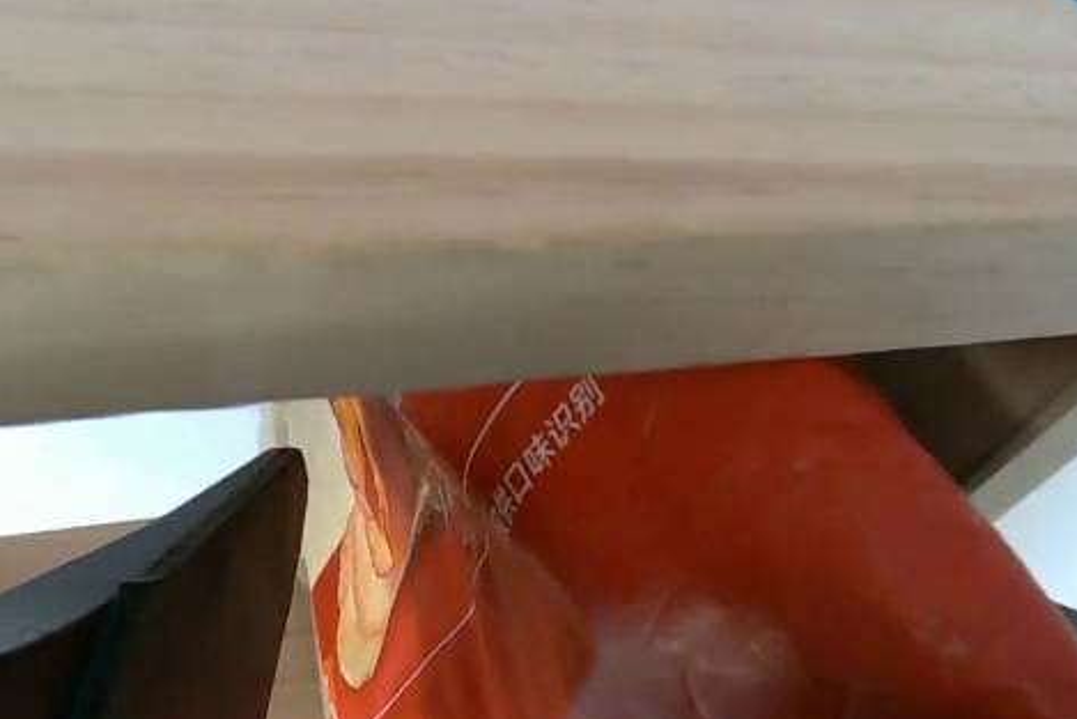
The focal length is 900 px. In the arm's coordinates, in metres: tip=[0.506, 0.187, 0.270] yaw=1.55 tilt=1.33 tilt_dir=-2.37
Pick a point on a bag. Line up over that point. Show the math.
Bag: pixel (683, 632)
Going straight down, the gripper lands at: (510, 473)
Error right in the picture ~ 0.070 m
Error up in the picture ~ 0.003 m
Picture right, in the arm's axes = (cos(yaw), sin(yaw)) = (cos(1.55), sin(1.55)) = (0.021, 1.000)
Picture up, in the arm's axes = (-sin(yaw), cos(yaw)) = (-1.000, 0.021)
Move = error right * picture right + error up * picture up = 0.070 * (0.021, 1.000) + 0.003 * (-1.000, 0.021) = (-0.002, 0.070) m
Goal = tip + move = (0.506, 0.187) + (-0.002, 0.070) = (0.504, 0.257) m
Length of the move = sqrt((-0.002)**2 + 0.070**2) = 0.070 m
Lined up already (within 0.02 m)? 0.070 >= 0.02, so no
